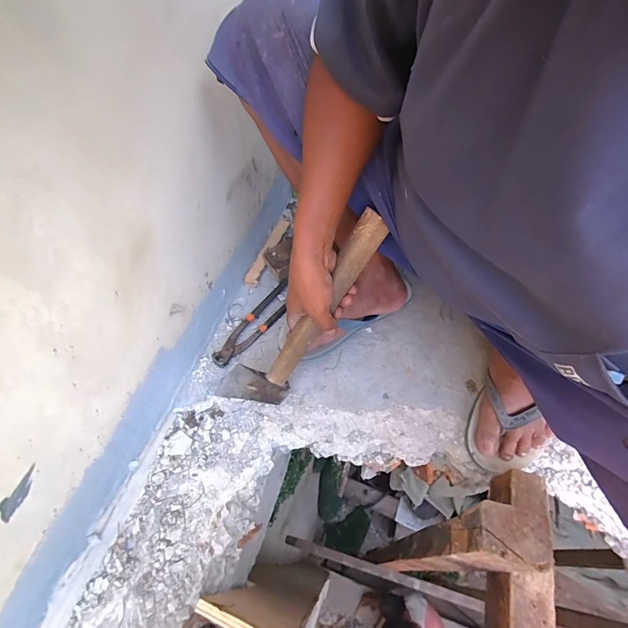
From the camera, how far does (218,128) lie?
1.639 feet

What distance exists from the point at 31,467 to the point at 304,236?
36.9cm

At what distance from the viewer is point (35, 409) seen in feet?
1.102

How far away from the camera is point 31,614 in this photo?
1.261ft

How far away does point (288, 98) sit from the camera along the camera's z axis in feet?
1.313

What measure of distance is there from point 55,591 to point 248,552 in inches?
12.87

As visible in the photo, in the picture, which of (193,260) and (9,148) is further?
(193,260)

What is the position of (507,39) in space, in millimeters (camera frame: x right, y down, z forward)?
(93, -131, 166)

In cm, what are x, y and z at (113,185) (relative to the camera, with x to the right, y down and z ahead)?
(-22.1, -14.1, 38.1)

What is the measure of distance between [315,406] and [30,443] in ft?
1.183

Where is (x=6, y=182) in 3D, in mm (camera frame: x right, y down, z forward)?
(-242, -104, 272)

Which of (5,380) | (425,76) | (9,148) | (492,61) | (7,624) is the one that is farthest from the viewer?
(7,624)

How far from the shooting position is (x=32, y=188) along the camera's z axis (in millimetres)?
293

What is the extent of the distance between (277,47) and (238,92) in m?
0.072

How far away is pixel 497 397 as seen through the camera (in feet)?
1.668

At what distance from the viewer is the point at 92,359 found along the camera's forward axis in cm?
38.8

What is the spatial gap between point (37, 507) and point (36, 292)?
23.1 cm

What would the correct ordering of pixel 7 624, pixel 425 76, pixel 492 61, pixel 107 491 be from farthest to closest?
pixel 107 491 → pixel 7 624 → pixel 425 76 → pixel 492 61

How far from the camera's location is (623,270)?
0.165m

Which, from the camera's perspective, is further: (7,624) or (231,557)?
(231,557)

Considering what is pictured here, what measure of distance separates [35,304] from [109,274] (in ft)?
0.277

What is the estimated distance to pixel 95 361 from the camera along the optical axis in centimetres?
39.2

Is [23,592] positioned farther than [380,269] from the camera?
No
